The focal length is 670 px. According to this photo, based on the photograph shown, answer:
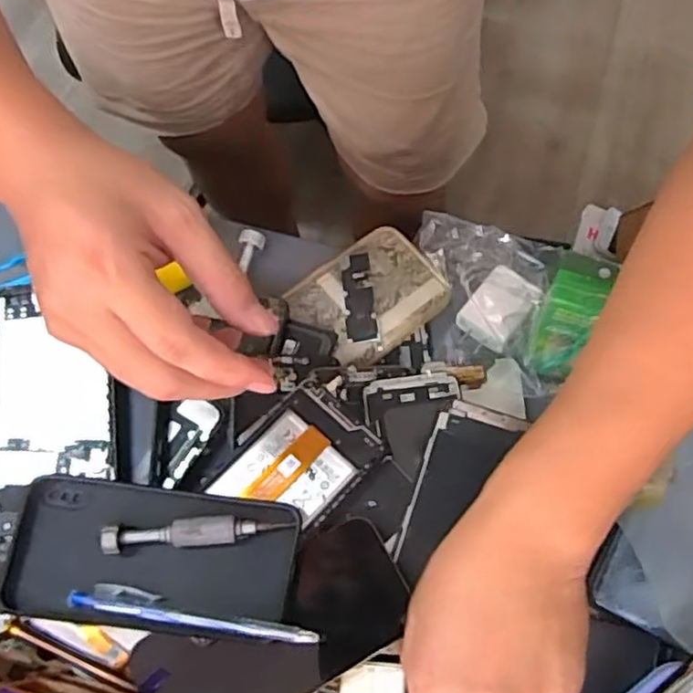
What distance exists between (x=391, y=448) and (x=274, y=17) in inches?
14.80

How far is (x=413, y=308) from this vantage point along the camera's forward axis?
19.17 inches

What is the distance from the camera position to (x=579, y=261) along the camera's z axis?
36.8 cm

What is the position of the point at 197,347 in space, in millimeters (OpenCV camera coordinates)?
(-65, 1, 314)

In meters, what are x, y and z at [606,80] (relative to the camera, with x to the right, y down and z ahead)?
(0.559, -0.561, 1.390)

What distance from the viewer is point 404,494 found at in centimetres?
42.6

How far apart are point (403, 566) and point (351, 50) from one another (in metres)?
0.431

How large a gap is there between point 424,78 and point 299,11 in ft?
0.395

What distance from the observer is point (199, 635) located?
1.258 ft

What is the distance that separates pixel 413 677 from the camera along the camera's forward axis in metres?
0.318

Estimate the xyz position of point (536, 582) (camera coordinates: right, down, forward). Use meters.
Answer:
(0.090, 0.111, 0.300)

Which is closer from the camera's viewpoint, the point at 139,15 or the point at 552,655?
the point at 552,655

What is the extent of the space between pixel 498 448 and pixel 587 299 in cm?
12.1

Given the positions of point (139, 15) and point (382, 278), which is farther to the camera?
point (139, 15)

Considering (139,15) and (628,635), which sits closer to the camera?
(628,635)

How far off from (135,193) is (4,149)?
6.5 cm

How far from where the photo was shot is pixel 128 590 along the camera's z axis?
39.2cm

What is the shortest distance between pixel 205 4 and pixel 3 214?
9.57 inches

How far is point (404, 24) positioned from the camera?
0.561 metres

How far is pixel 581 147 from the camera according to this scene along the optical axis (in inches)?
52.19

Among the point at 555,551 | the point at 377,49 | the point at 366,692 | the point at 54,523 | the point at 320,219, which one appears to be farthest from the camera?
the point at 320,219

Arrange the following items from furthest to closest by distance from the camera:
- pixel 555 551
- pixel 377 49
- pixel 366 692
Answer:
pixel 377 49
pixel 366 692
pixel 555 551

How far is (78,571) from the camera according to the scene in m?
0.398
